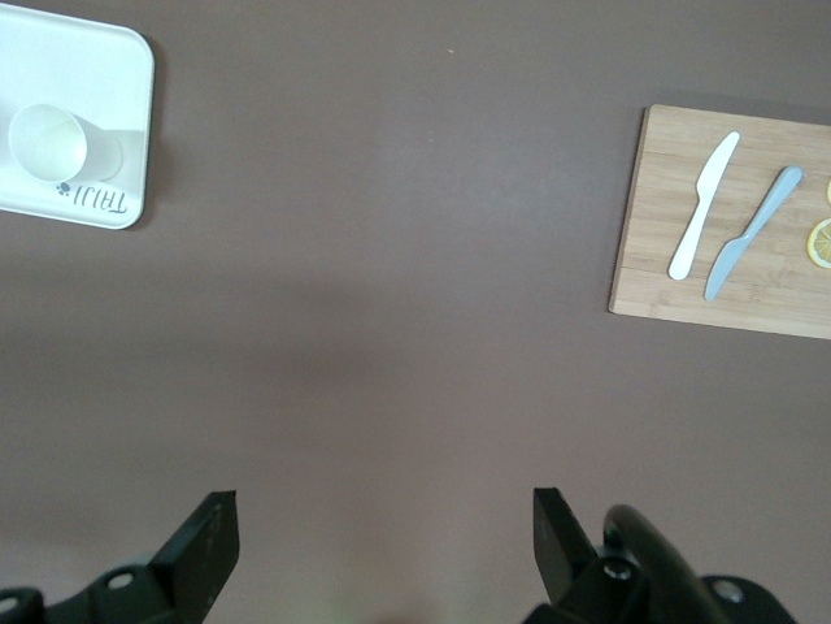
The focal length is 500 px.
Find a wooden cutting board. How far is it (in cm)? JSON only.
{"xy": [774, 291], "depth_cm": 59.3}
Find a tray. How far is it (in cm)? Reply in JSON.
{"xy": [87, 68], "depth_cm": 55.6}
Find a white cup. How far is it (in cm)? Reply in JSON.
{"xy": [61, 148], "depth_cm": 55.9}
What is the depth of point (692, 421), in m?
0.634
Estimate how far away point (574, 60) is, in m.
0.558
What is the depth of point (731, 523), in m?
0.660
